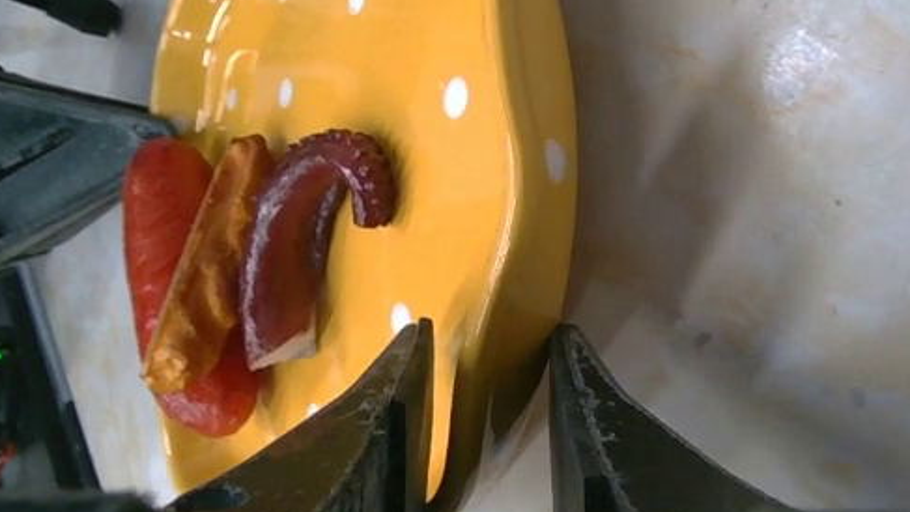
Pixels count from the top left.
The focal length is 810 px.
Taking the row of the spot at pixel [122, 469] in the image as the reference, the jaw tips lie above it.
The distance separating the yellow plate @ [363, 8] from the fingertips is 0.089m.
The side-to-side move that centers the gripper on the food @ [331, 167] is 0.035m to the left.
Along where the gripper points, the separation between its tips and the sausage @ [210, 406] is 0.018m.
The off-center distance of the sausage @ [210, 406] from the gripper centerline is 0.073m to the left.
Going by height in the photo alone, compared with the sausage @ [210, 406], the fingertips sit higher.
